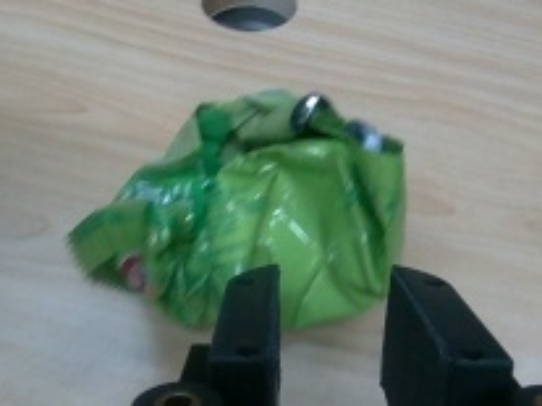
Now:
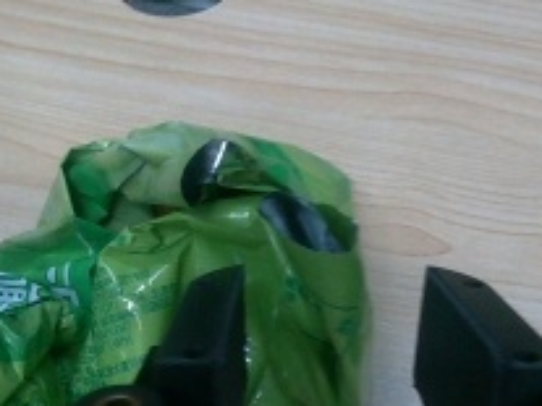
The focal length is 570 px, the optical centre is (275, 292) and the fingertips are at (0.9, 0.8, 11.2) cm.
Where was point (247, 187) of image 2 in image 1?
[328, 129]
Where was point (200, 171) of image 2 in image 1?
[300, 114]
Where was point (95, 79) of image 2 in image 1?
[187, 73]
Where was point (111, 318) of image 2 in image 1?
[222, 215]
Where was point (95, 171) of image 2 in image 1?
[220, 116]
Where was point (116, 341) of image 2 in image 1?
[225, 231]
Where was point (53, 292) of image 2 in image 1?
[176, 202]
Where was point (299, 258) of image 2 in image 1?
[361, 171]
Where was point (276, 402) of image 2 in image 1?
[331, 284]
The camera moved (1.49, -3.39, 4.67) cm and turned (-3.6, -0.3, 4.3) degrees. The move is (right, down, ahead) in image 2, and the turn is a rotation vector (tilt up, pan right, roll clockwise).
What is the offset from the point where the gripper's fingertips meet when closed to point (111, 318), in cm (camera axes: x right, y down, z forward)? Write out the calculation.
Same point in image 1: (222, 215)
Lens distortion: small
With the camera's turn undone = (222, 215) rotated by (3.6, 0.3, -4.3) degrees = (217, 182)
Shift in y = 182 - 318 = -136 px
Pixels from centre = 182 - 292 = -110 px
Depth = (focal length * move down - pixels from centre * move ahead) / shift = (570 * (-3.39) - (-110) * 4.67) / (-136) = (-1932.3 - (-513.7)) / (-136) = -1418.6 / (-136) = 10.4 cm
Right of the camera = (x - centre x) * depth / focal length = (111 - 275) * 10.4 / 570 = -3.0 cm
Down from the camera = (y - centre y) * depth / focal length = (318 - 292) * 10.4 / 570 = 0.5 cm
Offset = (right, down, depth) - fingertips = (-3.0, 0.5, 10.4) - (0.9, 0.8, 11.2) = (-3.9, -0.3, -0.8) cm
Would the fingertips close on that exact spot? maybe
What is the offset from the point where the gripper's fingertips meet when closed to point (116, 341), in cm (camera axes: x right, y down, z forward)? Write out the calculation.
Same point in image 1: (225, 231)
Lens distortion: small
With the camera's turn undone = (225, 231) rotated by (3.6, 0.3, -4.3) degrees = (222, 198)
Shift in y = 198 - 341 = -143 px
Pixels from centre = 198 - 292 = -94 px
Depth = (focal length * move down - pixels from centre * move ahead) / shift = (570 * (-3.39) - (-94) * 4.67) / (-143) = (-1932.3 - (-438.98)) / (-143) = -1493.32 / (-143) = 10.4 cm
Right of the camera = (x - centre x) * depth / focal length = (116 - 275) * 10.4 / 570 = -2.9 cm
Down from the camera = (y - centre y) * depth / focal length = (341 - 292) * 10.4 / 570 = 0.9 cm
Offset = (right, down, depth) - fingertips = (-2.9, 0.9, 10.4) - (0.9, 0.8, 11.2) = (-3.8, 0.1, -0.8) cm
Would the fingertips close on that exact spot? maybe
